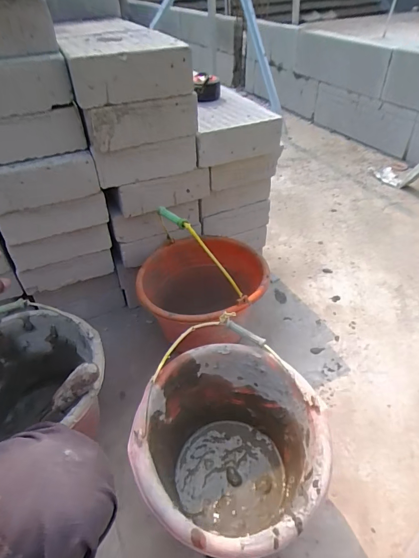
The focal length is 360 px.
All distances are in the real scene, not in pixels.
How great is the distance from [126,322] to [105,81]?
1.928 ft

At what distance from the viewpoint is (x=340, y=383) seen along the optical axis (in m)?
0.794

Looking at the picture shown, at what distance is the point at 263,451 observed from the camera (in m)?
0.657

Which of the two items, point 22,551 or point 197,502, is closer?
point 22,551

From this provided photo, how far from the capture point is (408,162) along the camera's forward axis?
165.3cm

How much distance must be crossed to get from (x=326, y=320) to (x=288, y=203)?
0.610 m

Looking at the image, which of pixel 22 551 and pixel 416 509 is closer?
pixel 22 551

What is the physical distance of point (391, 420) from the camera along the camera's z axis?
0.727m

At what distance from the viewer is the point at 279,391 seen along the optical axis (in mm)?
609

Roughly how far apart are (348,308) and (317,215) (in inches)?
18.85

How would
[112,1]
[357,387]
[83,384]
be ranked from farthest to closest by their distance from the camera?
[112,1] → [357,387] → [83,384]

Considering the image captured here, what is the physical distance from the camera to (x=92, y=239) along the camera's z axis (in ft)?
2.573

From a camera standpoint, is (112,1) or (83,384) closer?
(83,384)

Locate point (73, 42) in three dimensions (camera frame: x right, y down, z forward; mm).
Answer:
(-245, -428, 660)

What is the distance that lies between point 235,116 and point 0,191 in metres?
0.490

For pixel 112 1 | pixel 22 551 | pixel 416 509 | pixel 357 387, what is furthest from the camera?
pixel 112 1

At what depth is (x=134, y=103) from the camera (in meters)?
0.615

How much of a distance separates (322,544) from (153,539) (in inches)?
10.54

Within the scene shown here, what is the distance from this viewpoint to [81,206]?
27.93 inches

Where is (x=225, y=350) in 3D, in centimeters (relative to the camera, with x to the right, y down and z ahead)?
(2.7, 12.5, 63.3)

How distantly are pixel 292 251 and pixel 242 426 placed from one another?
25.31 inches

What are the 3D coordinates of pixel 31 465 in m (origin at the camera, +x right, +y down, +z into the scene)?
(-0.141, 0.148, 0.290)

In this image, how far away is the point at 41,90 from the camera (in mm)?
597
